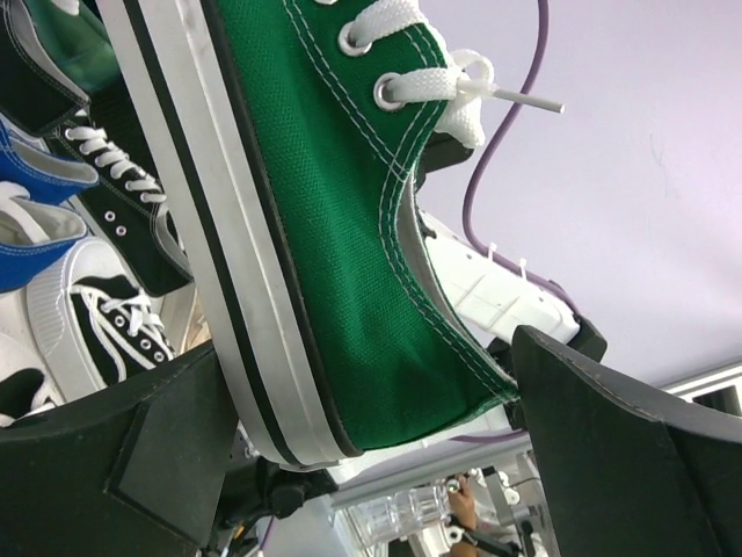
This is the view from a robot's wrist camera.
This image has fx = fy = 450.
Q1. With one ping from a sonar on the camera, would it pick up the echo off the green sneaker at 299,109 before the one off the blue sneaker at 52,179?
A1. yes

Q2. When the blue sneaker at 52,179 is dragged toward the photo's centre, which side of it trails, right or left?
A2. left

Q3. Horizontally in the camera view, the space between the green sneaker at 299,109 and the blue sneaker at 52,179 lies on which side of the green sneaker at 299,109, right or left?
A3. left

